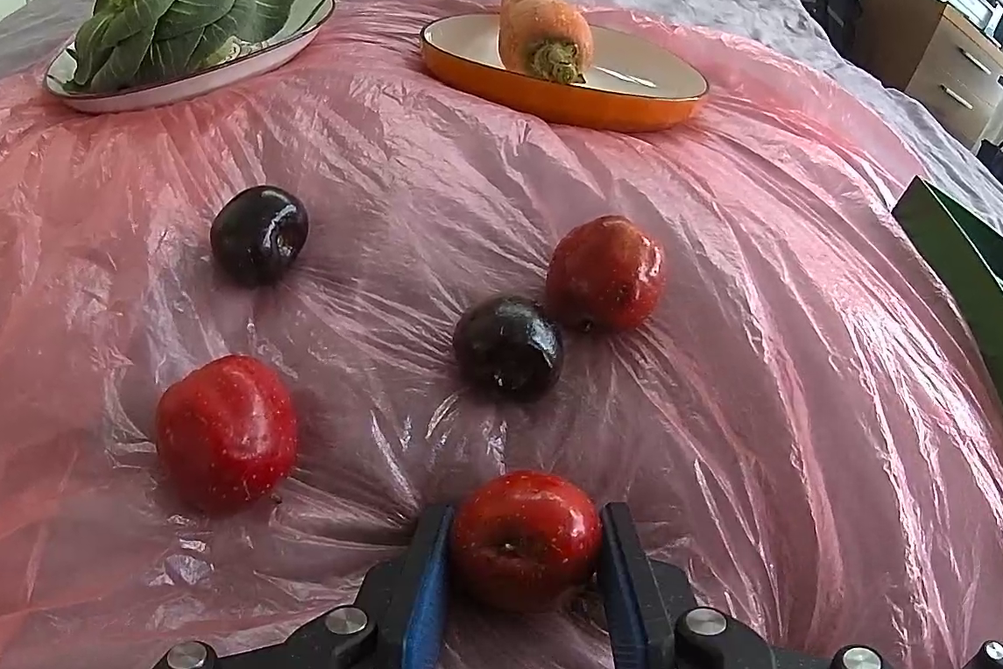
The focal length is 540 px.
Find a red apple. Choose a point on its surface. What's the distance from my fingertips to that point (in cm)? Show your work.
Where the fingertips would meet: pixel (519, 520), depth ≈ 13.1 cm
Red apple: pixel (526, 538), depth ≈ 9.7 cm
Ahead = object depth - fingertip depth = 9.7 - 13.1 = -3.4 cm
Right of the fingertips ≈ 0.1 cm
Down from the fingertips ≈ -0.5 cm
Distance = √(ahead² + right² + down²) = √((-3.4)² + 0.1² + (-0.5)²) = 3.4 cm
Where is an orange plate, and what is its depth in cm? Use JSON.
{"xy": [661, 79], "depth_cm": 28.9}
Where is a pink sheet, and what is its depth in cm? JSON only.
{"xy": [803, 436], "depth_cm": 13.2}
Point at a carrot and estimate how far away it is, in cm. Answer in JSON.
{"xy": [545, 36], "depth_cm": 22.5}
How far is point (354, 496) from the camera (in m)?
0.11
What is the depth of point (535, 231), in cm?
16.5
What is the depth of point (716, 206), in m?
0.17
